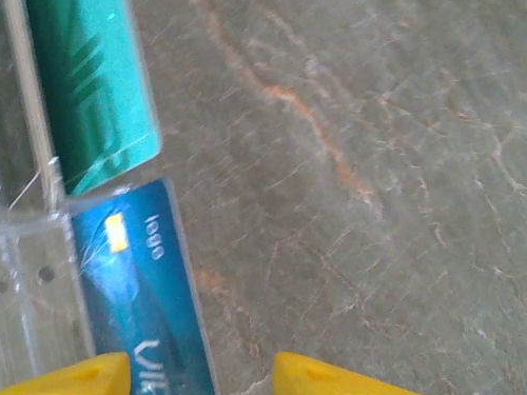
Using screen coordinates where y increases downward, is the dy needed to move a cursor from the teal card at (88,84) to the bright blue credit card at (144,332) positive or negative?
=> Positive.
Cropping away the lower part of the picture bit by bit, which of the teal card at (88,84) or the bright blue credit card at (144,332) is the last to remain?
=> The teal card.
